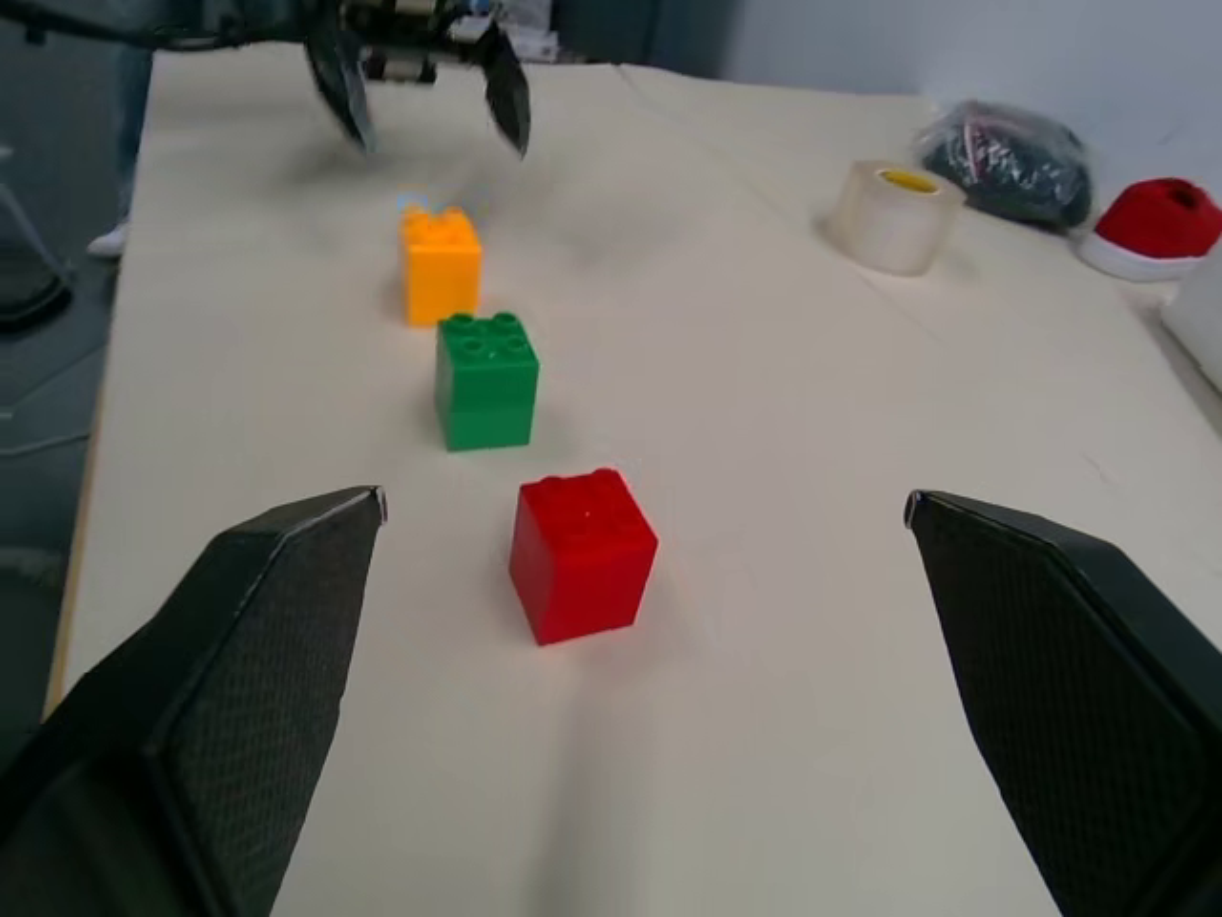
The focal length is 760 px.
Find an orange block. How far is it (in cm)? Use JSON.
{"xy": [443, 253], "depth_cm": 31.2}
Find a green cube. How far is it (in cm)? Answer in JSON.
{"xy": [485, 354], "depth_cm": 25.9}
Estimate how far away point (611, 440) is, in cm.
29.8
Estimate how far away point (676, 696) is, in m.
0.215
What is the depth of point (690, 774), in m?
0.197
